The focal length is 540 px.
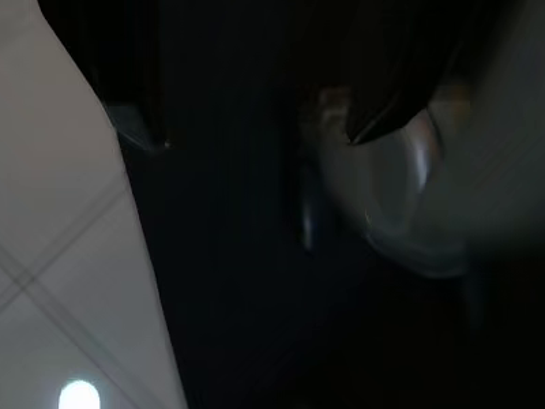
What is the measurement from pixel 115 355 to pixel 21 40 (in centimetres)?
39.3

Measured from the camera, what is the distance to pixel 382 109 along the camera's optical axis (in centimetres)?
10.0

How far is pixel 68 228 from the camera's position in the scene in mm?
612

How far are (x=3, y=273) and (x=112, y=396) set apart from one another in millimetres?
191

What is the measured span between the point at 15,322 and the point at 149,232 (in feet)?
0.61

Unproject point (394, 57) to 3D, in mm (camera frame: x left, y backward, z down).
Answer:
(-19, -87, -23)

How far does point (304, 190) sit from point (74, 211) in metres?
0.27

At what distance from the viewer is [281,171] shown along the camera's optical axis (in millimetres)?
642

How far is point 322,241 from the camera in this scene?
63.9cm

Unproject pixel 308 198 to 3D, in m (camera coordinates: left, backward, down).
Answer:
(-0.041, -0.641, -0.007)

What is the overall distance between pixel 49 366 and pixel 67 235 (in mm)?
152

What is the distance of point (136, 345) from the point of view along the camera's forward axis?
611 millimetres

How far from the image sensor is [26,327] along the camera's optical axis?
0.59m

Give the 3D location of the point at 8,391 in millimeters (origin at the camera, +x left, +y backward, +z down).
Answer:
(301, -584, 215)

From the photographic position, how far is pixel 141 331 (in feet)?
2.01

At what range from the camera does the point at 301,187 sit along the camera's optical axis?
2.106 feet

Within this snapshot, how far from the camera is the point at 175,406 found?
1.998 feet
